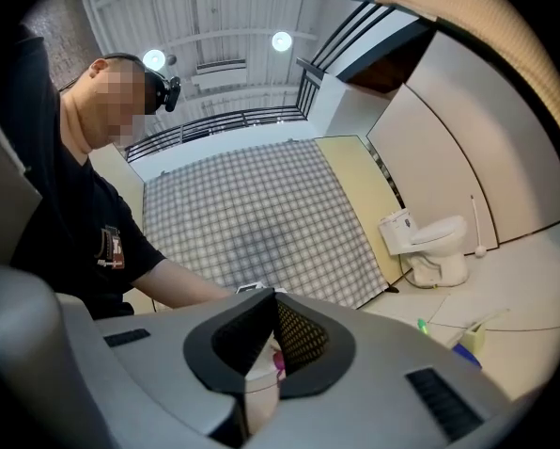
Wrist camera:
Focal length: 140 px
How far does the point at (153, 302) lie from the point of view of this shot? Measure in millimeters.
851 mm, roughly.
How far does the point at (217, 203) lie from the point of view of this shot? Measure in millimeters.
1128 mm, roughly.
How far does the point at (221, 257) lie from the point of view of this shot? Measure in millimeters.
1002 mm, roughly.
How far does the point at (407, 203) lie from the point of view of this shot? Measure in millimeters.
1337 mm, roughly.
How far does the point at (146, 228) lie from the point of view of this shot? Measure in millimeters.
1004 mm, roughly.
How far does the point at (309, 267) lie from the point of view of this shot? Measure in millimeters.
1057 mm, roughly.
